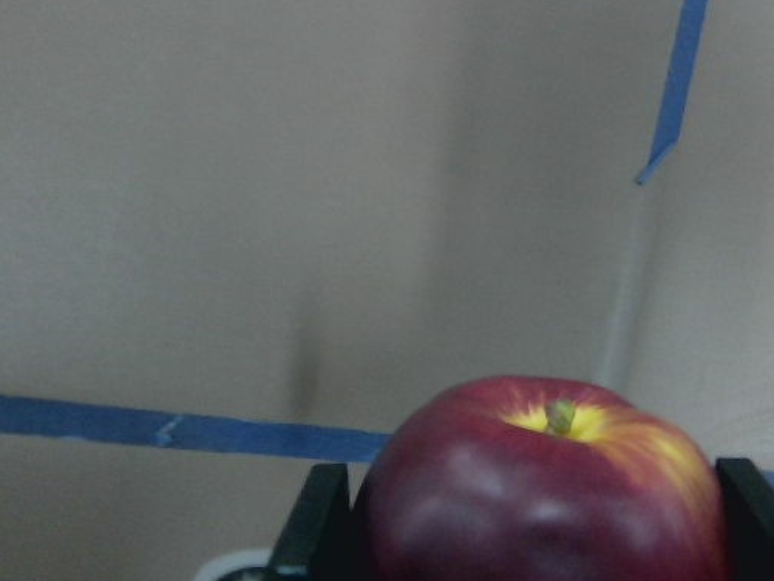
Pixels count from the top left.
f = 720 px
Tell me the distance between the camera and the maroon apple at <521, 485>. No need to be exact. Don't use digits.
Five inches.
